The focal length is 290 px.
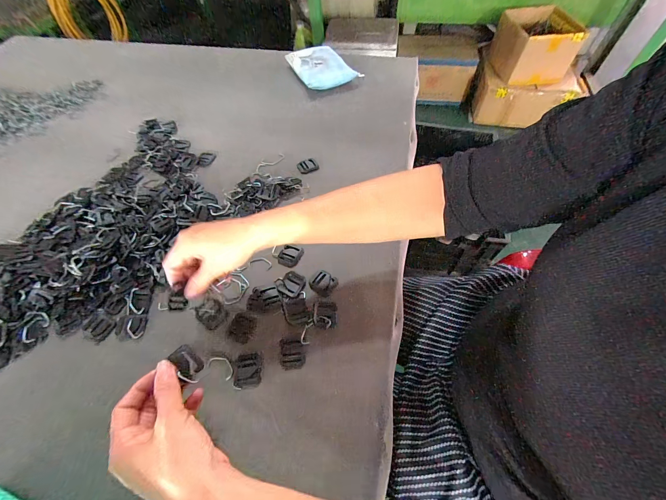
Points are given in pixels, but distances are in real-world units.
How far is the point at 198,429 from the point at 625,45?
84.94 inches

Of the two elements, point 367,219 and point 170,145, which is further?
point 170,145

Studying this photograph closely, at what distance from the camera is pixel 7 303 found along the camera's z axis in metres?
0.378

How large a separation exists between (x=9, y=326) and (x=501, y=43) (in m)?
1.842

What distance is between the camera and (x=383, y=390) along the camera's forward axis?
0.334 m

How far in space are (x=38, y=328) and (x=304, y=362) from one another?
35.6 cm

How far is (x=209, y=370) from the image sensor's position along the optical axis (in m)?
0.340

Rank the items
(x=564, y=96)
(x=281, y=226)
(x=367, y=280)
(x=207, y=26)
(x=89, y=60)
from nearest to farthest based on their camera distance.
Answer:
(x=281, y=226) < (x=367, y=280) < (x=89, y=60) < (x=564, y=96) < (x=207, y=26)

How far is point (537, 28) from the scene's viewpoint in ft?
4.031

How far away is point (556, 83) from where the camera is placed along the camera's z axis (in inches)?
50.56

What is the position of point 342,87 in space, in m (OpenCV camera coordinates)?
(0.021, -0.366, 0.642)

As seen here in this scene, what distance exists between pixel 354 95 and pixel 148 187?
0.468 meters

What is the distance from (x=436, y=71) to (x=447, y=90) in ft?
0.359

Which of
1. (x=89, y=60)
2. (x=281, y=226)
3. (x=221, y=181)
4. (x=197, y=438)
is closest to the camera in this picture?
(x=197, y=438)

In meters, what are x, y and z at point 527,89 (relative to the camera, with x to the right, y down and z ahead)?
(0.888, -0.731, 1.302)

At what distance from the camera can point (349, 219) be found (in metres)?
0.313

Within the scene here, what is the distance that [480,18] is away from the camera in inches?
56.11

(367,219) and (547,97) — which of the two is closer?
(367,219)

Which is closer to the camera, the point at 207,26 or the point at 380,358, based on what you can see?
the point at 380,358

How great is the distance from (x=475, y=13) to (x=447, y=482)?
1851mm

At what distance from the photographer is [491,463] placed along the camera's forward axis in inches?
13.05

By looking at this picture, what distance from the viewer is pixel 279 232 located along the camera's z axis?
307mm

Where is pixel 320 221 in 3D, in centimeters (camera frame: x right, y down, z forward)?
(-1.3, -3.1, 31.0)
